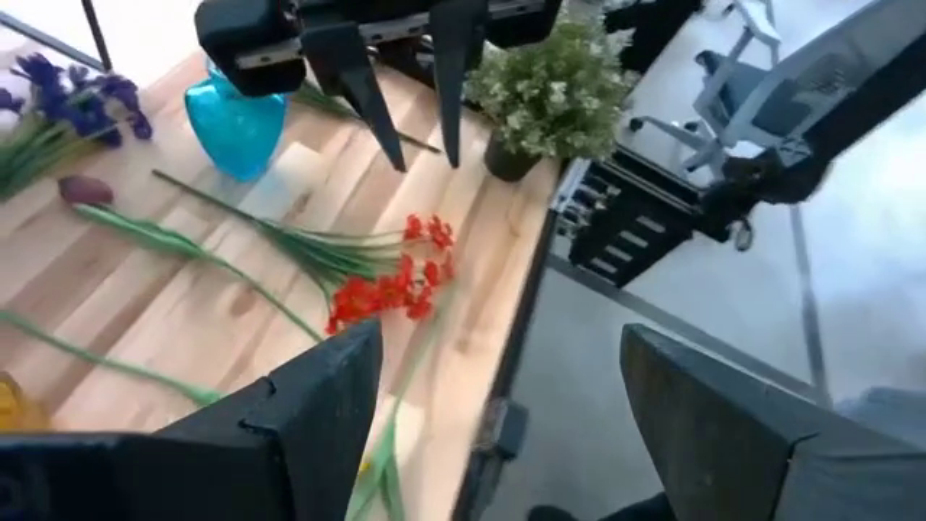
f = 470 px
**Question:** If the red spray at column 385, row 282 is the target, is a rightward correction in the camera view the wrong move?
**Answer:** Yes.

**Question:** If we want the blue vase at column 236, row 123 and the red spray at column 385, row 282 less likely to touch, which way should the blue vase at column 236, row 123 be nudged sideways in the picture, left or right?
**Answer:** Left.

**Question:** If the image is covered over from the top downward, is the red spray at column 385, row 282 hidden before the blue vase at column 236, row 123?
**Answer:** No.

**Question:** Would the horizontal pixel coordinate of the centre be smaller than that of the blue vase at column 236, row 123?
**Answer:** No.

